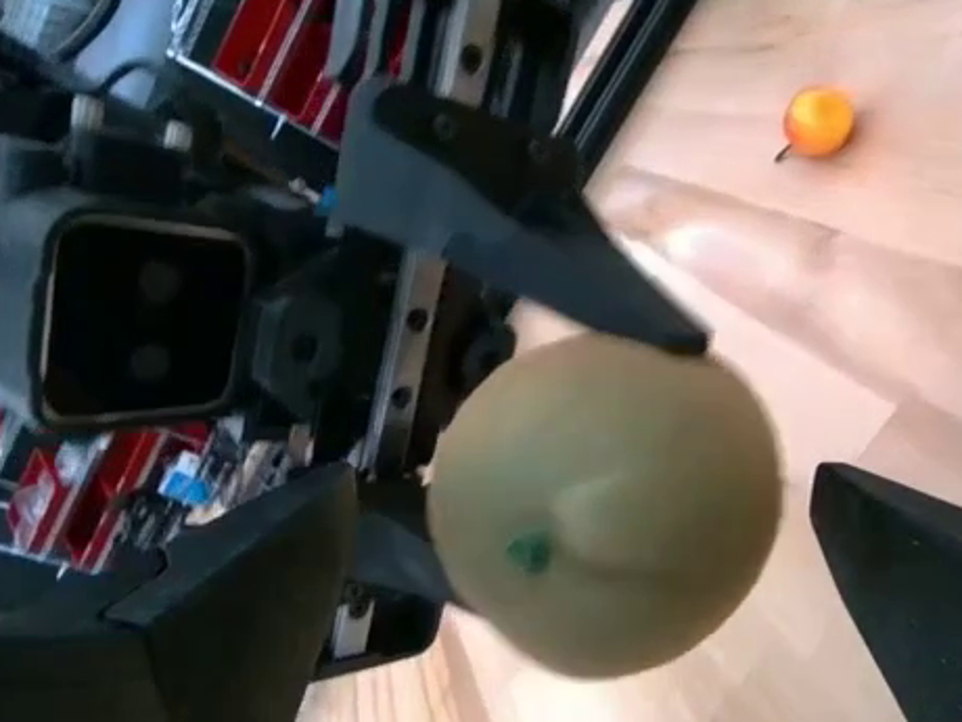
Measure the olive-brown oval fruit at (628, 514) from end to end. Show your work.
Real size ≈ 5.0 cm
Edge pixels: (434, 473), (770, 545)
Apparent size = sqrt((770 - 434)^2 + (545 - 473)^2) = 344 px
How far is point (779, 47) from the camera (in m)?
0.394
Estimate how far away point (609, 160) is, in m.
0.530
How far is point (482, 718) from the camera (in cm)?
37.0
